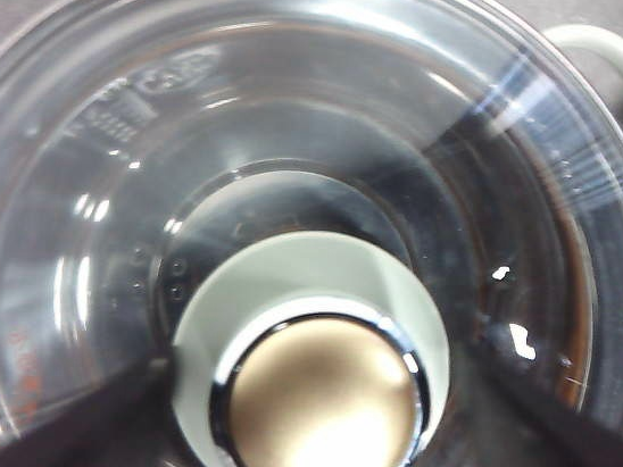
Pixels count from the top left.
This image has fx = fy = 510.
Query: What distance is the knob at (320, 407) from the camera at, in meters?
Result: 0.104 meters.
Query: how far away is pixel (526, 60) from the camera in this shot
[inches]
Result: 6.2 inches.
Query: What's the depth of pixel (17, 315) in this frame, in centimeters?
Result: 17.4 centimeters.
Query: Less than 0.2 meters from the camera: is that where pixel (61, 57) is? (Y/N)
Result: Y.
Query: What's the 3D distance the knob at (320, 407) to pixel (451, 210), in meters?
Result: 0.143 meters.
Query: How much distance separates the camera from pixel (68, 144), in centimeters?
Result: 17.3 centimeters.
